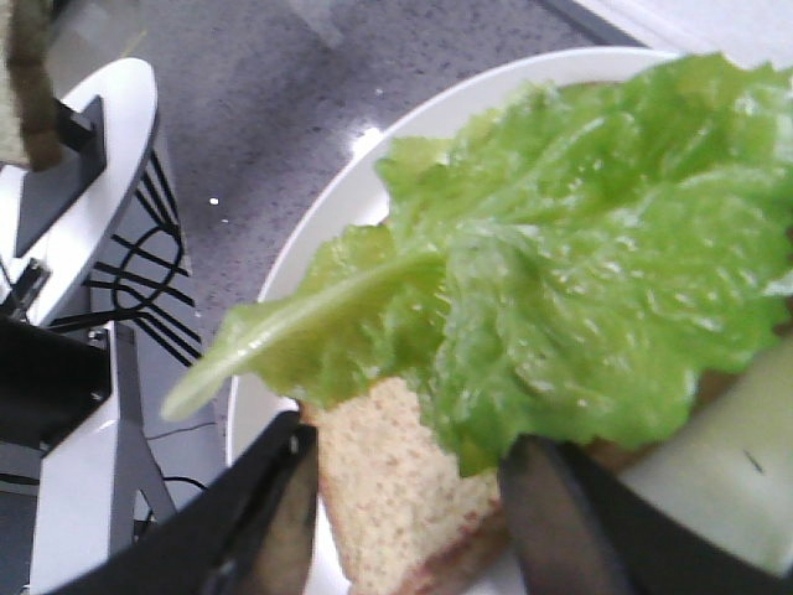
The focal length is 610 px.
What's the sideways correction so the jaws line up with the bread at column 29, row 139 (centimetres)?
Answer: left 15.6 centimetres
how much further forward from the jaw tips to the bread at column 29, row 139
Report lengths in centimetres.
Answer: approximately 16.3 centimetres
